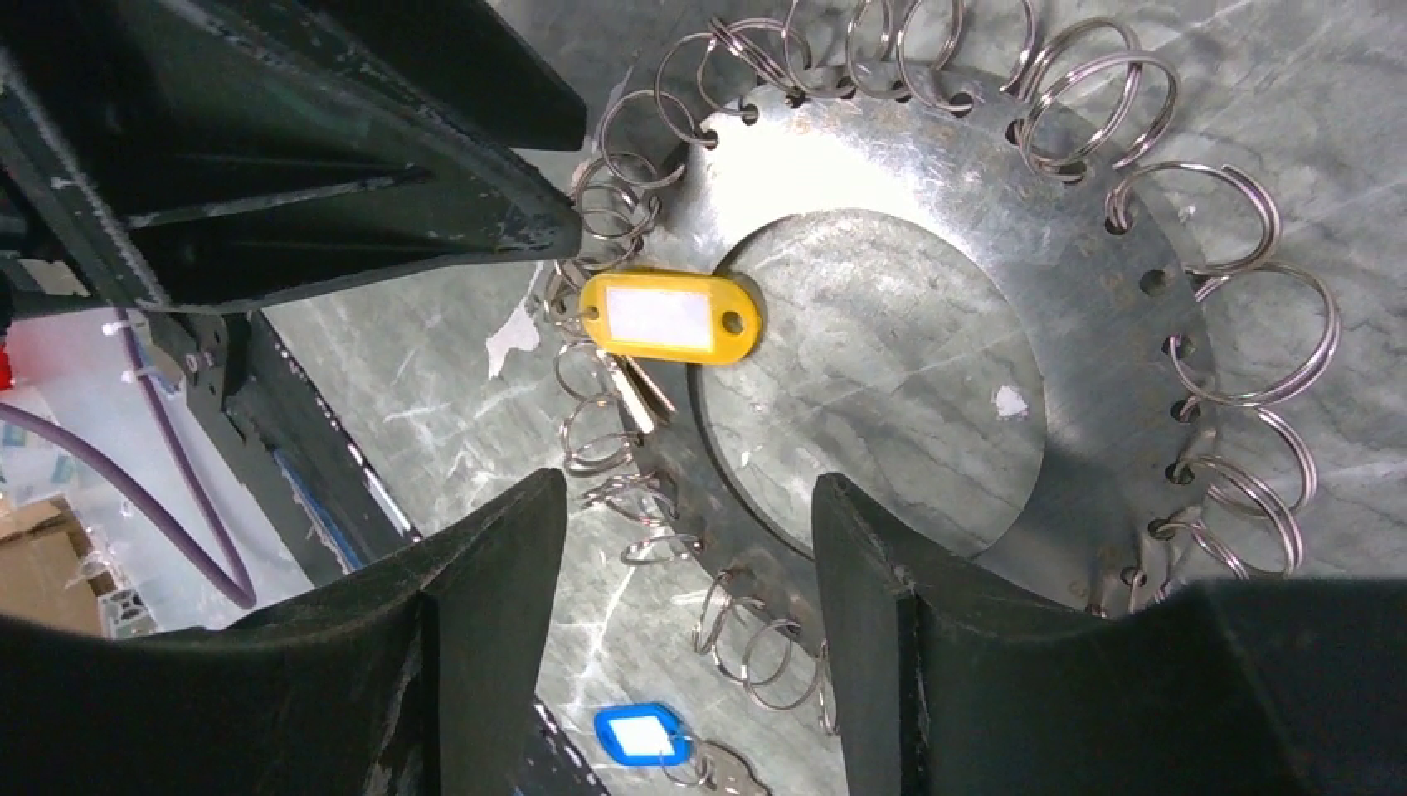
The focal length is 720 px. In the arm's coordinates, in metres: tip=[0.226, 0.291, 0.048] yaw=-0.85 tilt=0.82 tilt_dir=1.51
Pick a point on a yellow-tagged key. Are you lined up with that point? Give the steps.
Yellow-tagged key: at (676, 315)
Going straight down, the gripper lands at: (785, 432)
Offset right in the picture ≈ -0.025 m
Offset up in the picture ≈ 0.027 m
Picture right, in the arm's axes = (cos(yaw), sin(yaw)) = (cos(-0.85), sin(-0.85)) = (0.660, -0.751)
Picture up, in the arm's axes = (-sin(yaw), cos(yaw)) = (0.751, 0.660)
Move = offset right · picture right + offset up · picture up = -0.025 · (0.660, -0.751) + 0.027 · (0.751, 0.660) = (0.004, 0.037) m
Goal = tip + move = (0.226, 0.291) + (0.004, 0.037) = (0.230, 0.328) m
Length of the move = √(0.004² + 0.037²) = 0.037 m
Lined up (within 0.02 m)? 0.037 ≥ 0.02, so no
